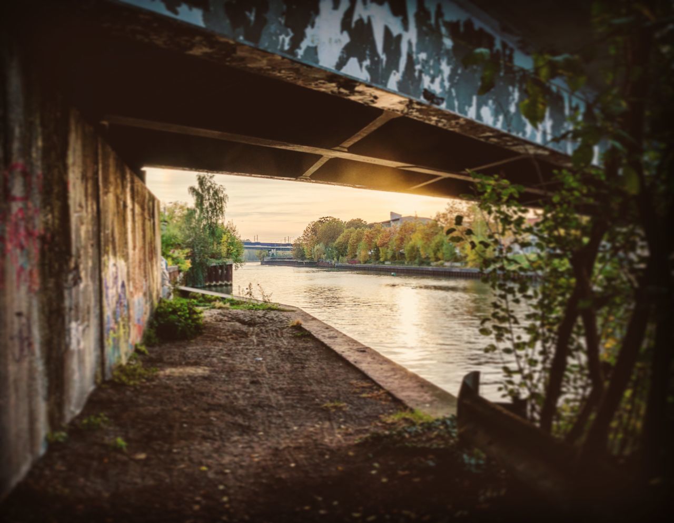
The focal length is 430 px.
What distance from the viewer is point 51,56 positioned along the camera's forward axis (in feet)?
10.5

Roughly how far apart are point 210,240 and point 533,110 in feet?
86.2

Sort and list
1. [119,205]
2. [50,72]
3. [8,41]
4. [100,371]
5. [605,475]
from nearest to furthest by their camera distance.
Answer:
1. [605,475]
2. [8,41]
3. [50,72]
4. [100,371]
5. [119,205]

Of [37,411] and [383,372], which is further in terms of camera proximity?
[383,372]

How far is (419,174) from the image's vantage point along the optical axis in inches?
289

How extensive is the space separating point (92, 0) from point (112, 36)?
481mm

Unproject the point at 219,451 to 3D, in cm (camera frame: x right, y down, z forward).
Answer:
(-98, 158, 355)

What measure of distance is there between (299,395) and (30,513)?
3000 mm

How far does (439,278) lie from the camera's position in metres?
45.6

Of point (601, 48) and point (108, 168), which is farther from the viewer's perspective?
point (108, 168)

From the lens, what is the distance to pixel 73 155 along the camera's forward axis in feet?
12.3

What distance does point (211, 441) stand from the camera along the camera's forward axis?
12.2ft

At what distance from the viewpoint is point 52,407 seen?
3186 millimetres

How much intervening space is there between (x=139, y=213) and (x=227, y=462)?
5091 mm

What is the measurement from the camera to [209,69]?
152 inches

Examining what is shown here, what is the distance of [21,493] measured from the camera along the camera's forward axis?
8.32 feet

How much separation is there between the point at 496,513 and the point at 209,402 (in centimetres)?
327

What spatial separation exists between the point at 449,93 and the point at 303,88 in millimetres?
1457

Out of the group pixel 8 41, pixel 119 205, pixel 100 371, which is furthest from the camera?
pixel 119 205

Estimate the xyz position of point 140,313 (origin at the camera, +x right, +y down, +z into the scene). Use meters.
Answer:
(-3.17, 0.84, 6.86)

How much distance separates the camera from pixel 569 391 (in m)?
2.80

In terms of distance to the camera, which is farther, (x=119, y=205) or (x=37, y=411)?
(x=119, y=205)

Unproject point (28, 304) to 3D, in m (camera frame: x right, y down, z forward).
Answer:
(-2.04, 0.29, 2.81)
